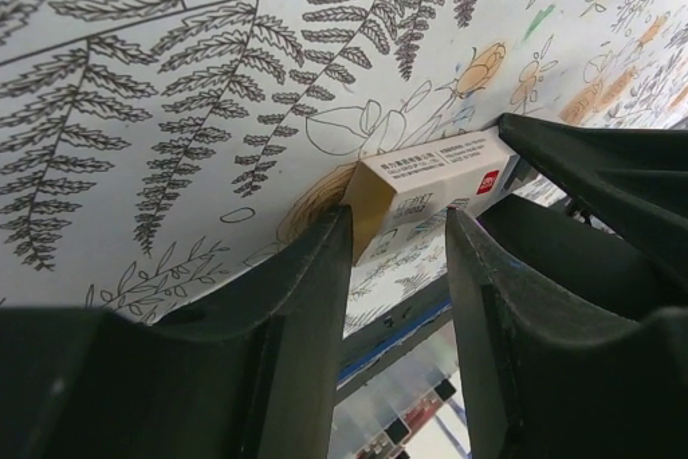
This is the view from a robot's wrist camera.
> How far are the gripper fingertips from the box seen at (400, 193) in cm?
1.7 cm
